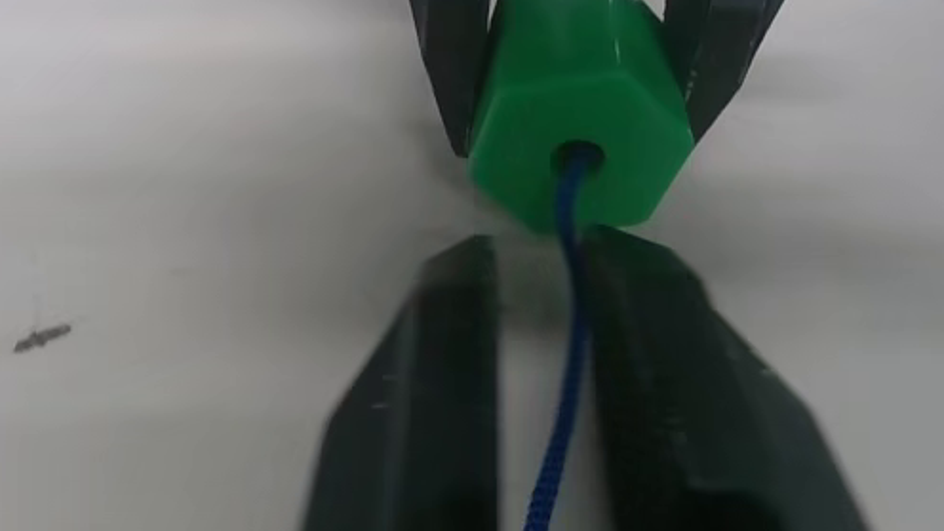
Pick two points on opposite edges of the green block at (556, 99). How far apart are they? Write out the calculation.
True size ≈ 2.7 cm
Edge pixels: (481, 106), (680, 90)
Size in pixels = sqrt((680 - 481)^2 + (106 - 90)^2) = 200 px
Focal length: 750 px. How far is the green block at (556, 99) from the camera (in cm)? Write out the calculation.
Distance from the camera = focal length * true size / size in pixels = 750 * 2.7 / 200 = 10.1 cm
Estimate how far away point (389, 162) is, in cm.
12.4
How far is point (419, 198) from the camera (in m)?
0.119
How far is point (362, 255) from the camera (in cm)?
11.2
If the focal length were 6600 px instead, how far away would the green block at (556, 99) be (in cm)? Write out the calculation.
Distance from the camera = focal length * true size / size in pixels = 6600 * 2.7 / 200 = 89.1 cm
